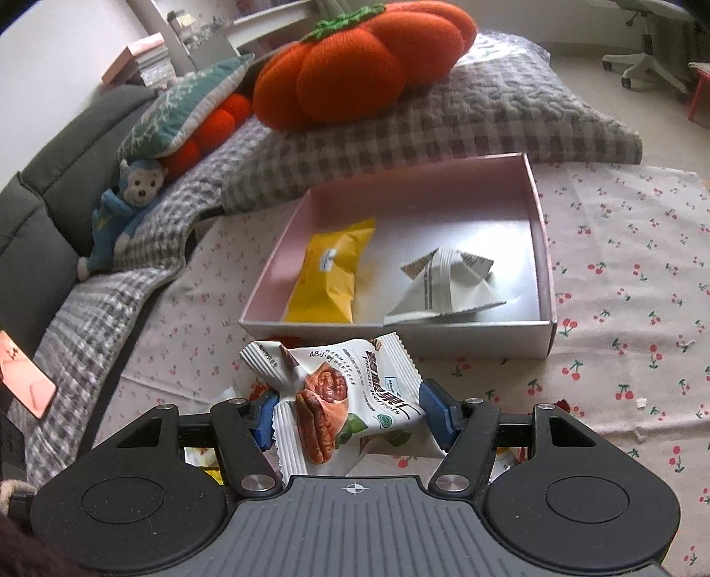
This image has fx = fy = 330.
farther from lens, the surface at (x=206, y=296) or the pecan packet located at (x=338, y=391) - the surface at (x=206, y=296)
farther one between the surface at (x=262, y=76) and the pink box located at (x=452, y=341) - the surface at (x=262, y=76)
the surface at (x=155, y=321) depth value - 44.8 centimeters
